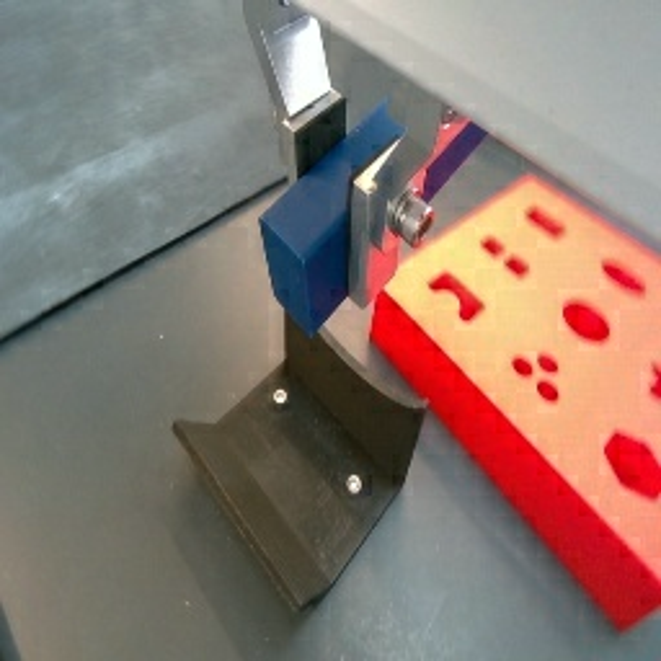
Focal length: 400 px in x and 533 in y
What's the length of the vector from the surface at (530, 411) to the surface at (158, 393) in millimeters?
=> 272 millimeters.
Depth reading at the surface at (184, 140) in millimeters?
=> 422 millimeters.
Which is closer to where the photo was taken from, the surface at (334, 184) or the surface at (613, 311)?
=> The surface at (334, 184).
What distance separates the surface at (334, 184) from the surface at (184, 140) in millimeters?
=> 340 millimeters.
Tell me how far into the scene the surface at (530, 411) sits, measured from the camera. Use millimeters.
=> 265 millimeters.
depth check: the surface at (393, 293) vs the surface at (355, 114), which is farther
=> The surface at (355, 114).
